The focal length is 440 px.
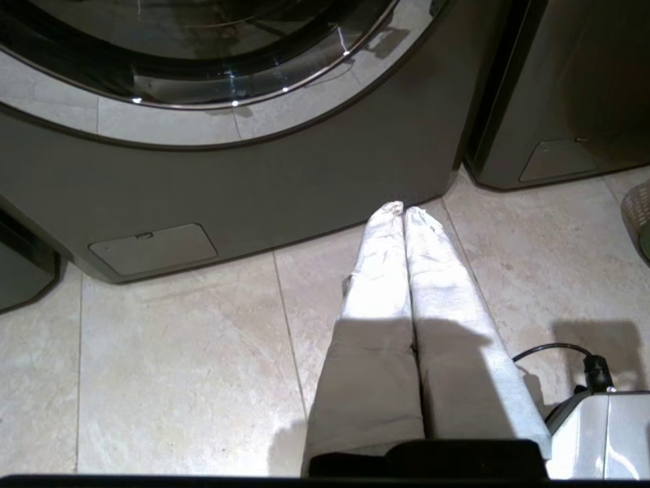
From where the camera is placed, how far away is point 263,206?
0.685 metres

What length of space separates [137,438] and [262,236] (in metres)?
0.363

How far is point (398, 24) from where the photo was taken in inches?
18.51

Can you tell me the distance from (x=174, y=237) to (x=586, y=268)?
70.7 cm

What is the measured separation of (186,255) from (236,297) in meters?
0.110

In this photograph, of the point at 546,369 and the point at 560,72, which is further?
the point at 546,369

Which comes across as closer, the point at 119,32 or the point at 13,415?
the point at 119,32

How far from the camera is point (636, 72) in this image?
23.63 inches

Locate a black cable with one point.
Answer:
(597,373)

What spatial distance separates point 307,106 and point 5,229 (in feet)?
1.645

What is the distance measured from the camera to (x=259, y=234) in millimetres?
751

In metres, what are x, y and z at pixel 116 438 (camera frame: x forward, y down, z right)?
(0.694, 0.297, -0.316)

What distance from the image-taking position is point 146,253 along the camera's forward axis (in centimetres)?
72.2

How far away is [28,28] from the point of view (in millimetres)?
396

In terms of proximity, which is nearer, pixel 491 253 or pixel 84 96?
pixel 84 96

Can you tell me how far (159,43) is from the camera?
43.8cm

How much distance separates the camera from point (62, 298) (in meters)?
0.803

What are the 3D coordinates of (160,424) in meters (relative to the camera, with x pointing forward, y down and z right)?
(0.696, 0.279, -0.252)
